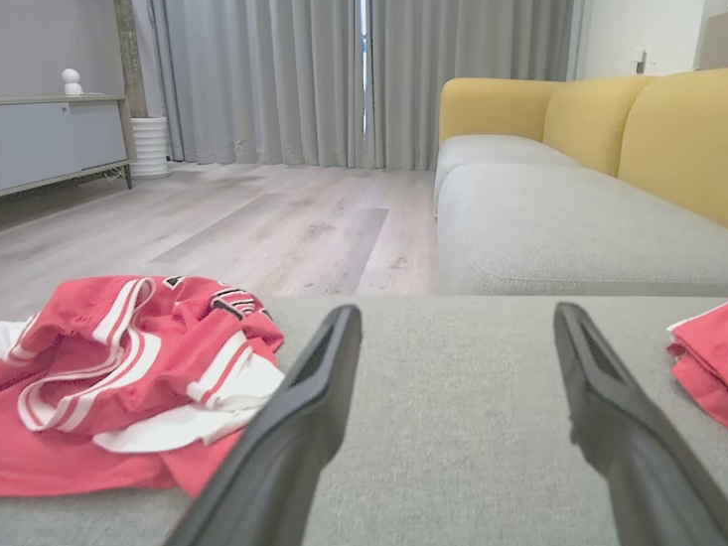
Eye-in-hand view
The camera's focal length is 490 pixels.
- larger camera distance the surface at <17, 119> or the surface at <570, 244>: surface at <17, 119>
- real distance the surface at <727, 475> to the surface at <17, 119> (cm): 259.2
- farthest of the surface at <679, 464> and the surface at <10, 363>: surface at <10, 363>
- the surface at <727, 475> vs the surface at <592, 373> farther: surface at <727, 475>
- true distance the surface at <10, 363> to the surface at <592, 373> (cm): 38.7
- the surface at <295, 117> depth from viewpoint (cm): 377.4
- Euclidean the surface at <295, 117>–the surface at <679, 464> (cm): 393.6
